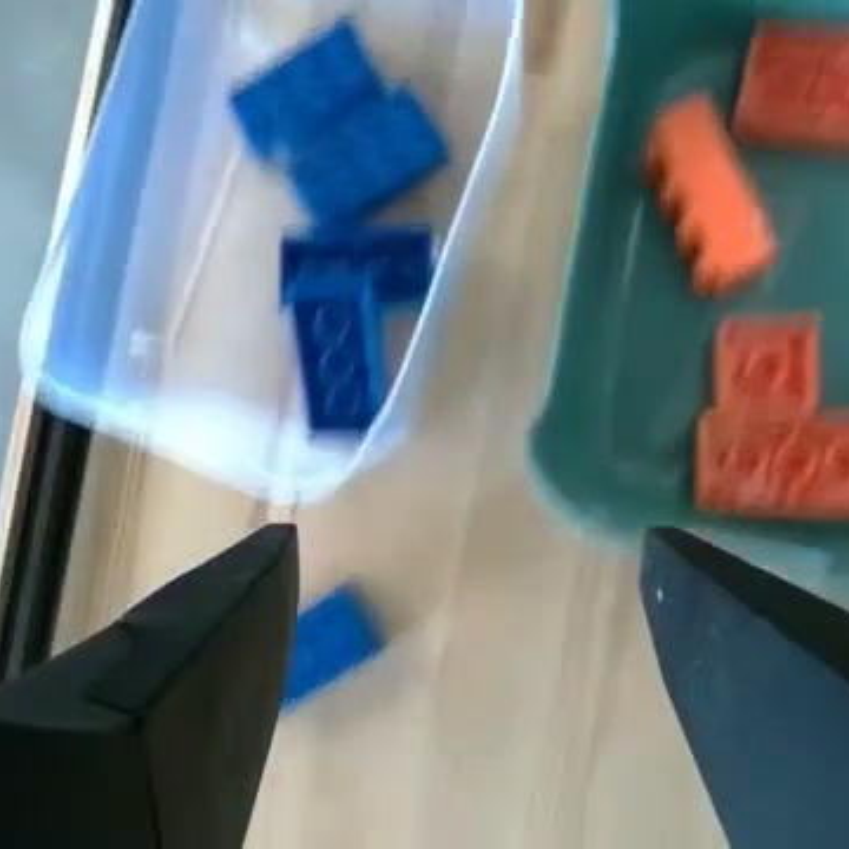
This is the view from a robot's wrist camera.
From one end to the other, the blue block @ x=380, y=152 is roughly 2.3 inches.
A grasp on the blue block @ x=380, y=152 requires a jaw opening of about 1.5 inches.
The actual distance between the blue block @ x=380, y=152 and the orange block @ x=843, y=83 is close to 6.6 inches.
